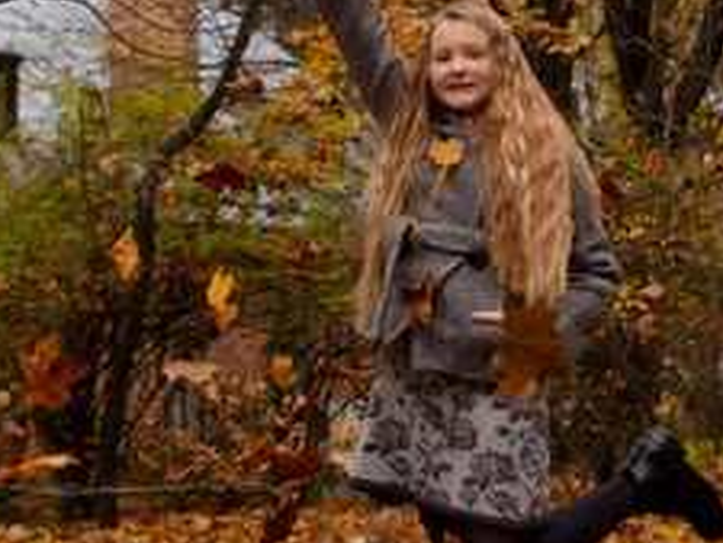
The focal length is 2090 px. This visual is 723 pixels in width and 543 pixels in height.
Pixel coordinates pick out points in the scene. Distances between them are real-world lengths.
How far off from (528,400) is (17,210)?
9128 millimetres

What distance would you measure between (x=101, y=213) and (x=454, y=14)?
27.7ft

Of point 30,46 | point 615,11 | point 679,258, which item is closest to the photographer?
point 679,258

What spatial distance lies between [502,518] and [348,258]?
9085 millimetres

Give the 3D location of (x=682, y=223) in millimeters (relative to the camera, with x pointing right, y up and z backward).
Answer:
(1814, 272, -11756)

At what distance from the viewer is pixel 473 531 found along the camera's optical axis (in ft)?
14.7

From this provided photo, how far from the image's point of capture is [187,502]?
51.1ft

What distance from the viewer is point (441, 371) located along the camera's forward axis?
4446 millimetres

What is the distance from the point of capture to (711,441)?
15.2 m

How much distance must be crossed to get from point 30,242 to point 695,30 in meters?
5.21

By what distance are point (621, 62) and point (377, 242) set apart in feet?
35.9

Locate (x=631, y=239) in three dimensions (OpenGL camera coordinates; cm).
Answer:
(151, 18, -1166)

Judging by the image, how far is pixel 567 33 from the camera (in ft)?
37.3

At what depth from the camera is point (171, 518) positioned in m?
13.6

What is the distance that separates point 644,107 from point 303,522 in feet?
11.5

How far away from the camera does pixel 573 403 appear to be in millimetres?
12618

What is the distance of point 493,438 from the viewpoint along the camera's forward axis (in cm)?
442

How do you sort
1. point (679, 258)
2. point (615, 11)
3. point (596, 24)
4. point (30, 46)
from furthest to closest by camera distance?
point (30, 46)
point (596, 24)
point (615, 11)
point (679, 258)

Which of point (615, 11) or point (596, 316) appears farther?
point (615, 11)

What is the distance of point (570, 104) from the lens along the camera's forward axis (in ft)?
45.5

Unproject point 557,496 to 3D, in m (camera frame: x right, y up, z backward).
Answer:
(1.20, -1.37, -12.78)

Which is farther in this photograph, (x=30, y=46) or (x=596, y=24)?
(x=30, y=46)

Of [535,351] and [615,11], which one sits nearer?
[535,351]
